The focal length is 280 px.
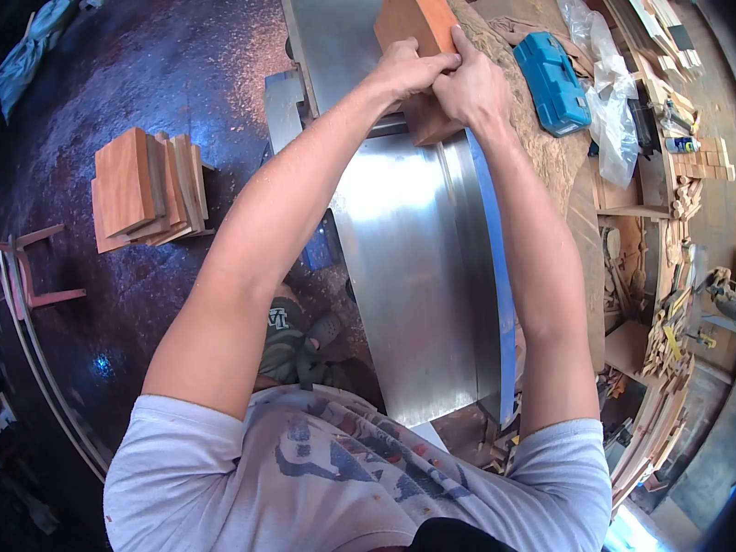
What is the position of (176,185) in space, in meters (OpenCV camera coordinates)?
(-0.588, -0.276, 0.694)

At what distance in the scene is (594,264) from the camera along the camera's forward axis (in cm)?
108.6

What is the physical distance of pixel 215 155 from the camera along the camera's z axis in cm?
103.3

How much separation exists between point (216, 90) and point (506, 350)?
1.511m

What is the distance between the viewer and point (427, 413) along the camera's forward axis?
560mm

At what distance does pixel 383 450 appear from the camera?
0.253m

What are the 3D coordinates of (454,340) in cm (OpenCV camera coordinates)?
(17.3, 12.9, 53.7)

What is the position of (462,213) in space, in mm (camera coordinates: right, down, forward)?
(163, -106, 458)

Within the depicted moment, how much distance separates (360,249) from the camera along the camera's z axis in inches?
18.38

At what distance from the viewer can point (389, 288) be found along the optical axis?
0.489 metres

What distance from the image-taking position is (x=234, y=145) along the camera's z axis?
1044 millimetres

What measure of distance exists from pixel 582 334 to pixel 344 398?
17.56 inches

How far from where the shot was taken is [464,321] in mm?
529

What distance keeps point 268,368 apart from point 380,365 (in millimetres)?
229

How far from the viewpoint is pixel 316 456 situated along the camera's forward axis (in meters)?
0.194
